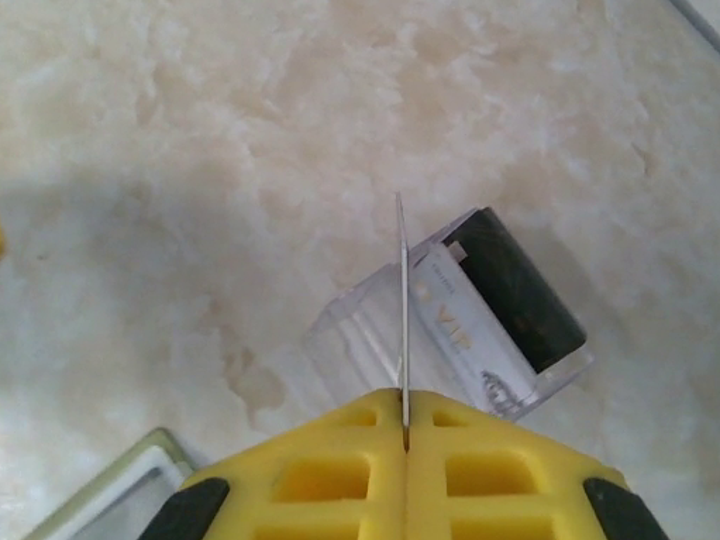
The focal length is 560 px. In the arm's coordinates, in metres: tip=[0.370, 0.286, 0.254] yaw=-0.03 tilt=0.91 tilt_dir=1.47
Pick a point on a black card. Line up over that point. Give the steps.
Black card: at (517, 291)
Spot straight below the gripper: (362, 465)
Error right in the picture ≈ 0.078 m
Error up in the picture ≈ 0.081 m
Picture right, in the arm's axes = (cos(yaw), sin(yaw)) = (cos(-0.03), sin(-0.03)) = (1.000, -0.030)
Picture up, in the arm's axes = (-sin(yaw), cos(yaw)) = (0.030, 1.000)
Move = error right · picture right + error up · picture up = 0.078 · (1.000, -0.030) + 0.081 · (0.030, 1.000) = (0.080, 0.079) m
Goal = tip + move = (0.370, 0.286) + (0.080, 0.079) = (0.450, 0.365) m
Distance to move = √(0.080² + 0.079²) = 0.112 m
Lined up before moving (within 0.02 m)? 0.112 ≥ 0.02, so no
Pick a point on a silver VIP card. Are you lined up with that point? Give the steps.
Silver VIP card: at (462, 340)
Spot straight below the gripper: (362, 465)
Error right in the picture ≈ 0.050 m
Error up in the picture ≈ 0.059 m
Picture right, in the arm's axes = (cos(yaw), sin(yaw)) = (cos(-0.03), sin(-0.03)) = (1.000, -0.030)
Picture up, in the arm's axes = (-sin(yaw), cos(yaw)) = (0.030, 1.000)
Move = error right · picture right + error up · picture up = 0.050 · (1.000, -0.030) + 0.059 · (0.030, 1.000) = (0.052, 0.057) m
Goal = tip + move = (0.370, 0.286) + (0.052, 0.057) = (0.422, 0.343) m
Distance to move = √(0.052² + 0.057²) = 0.077 m
Lined up (within 0.02 m)? 0.077 ≥ 0.02, so no
